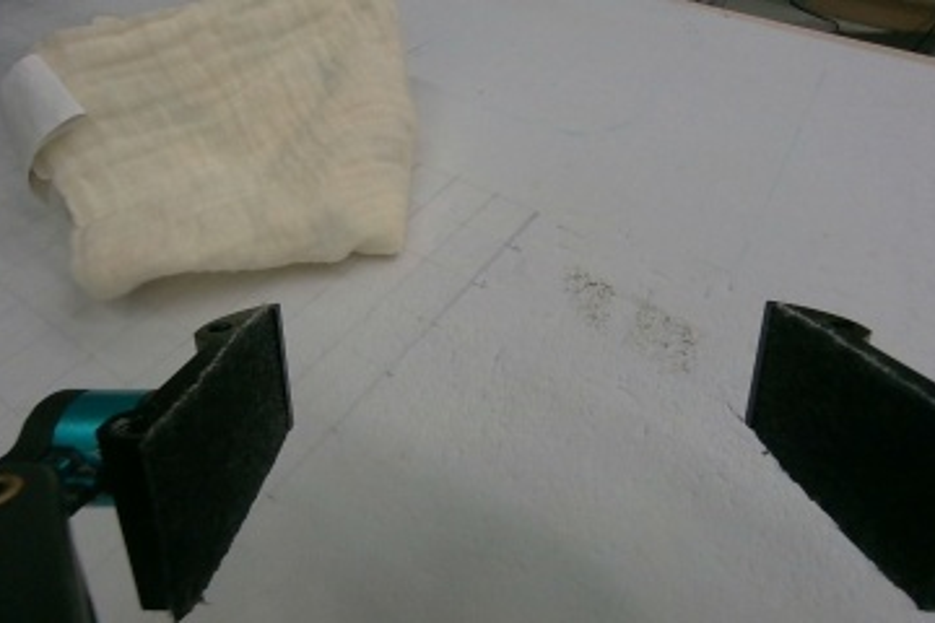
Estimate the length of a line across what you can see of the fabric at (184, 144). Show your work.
Actual size ~ 13.6 cm
Edge pixels: (34, 168), (411, 109)
Apparent size = sqrt((411 - 34)**2 + (168 - 109)**2) = 382 px
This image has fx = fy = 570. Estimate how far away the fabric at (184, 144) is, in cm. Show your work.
Depth = focal length * actual size / apparent size = 570 * 13.6 / 382 = 20.3 cm
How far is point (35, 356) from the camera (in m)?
0.172
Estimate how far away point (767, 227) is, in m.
0.222
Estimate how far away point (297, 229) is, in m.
0.190
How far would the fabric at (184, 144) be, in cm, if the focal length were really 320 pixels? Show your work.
Depth = focal length * actual size / apparent size = 320 * 13.6 / 382 = 11.4 cm
